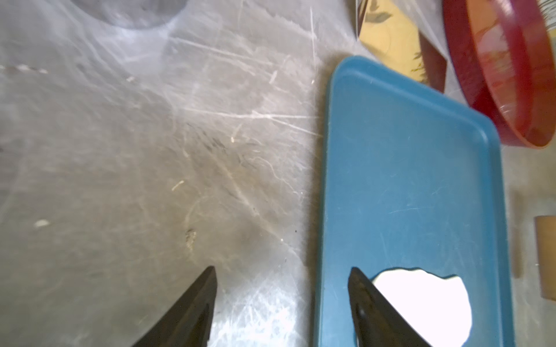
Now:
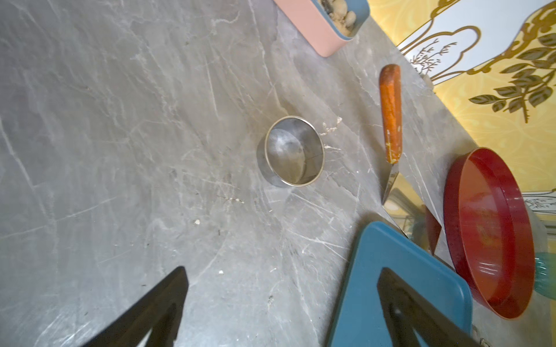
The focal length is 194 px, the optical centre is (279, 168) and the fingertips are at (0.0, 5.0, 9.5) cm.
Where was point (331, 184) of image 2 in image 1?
[256, 14]
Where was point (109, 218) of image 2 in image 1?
out of view
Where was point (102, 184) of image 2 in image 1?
out of view
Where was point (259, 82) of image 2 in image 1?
out of view
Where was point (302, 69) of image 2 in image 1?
out of view
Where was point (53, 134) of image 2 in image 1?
out of view
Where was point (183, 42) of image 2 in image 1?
out of view
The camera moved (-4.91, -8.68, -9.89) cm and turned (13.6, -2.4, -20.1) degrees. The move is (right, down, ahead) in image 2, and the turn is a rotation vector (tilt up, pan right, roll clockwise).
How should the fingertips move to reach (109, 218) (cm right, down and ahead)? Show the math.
Same point in image 1: out of view, so can't triangulate
Depth ≈ 15.7 cm
Right of the camera ≈ -13.8 cm
Down from the camera ≈ 3.9 cm
Offset = (right, down, depth) - fingertips = (-13.8, 3.9, 15.7) - (0.0, 5.0, 9.5) = (-13.8, -1.1, 6.2) cm
Is that point where the fingertips would close? no
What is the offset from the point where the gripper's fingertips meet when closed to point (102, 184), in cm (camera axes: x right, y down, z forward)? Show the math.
Same point in image 1: out of view, so can't triangulate
Depth ≈ 15.9 cm
Right of the camera = (x - centre x) · depth / focal length = (102 - 279) · 15.9 / 194 = -14.5 cm
Down from the camera = (y - centre y) · depth / focal length = (184 - 168) · 15.9 / 194 = 1.3 cm
Offset = (right, down, depth) - fingertips = (-14.5, 1.3, 15.9) - (0.0, 5.0, 9.5) = (-14.5, -3.7, 6.4) cm
Is that point where the fingertips would close? no
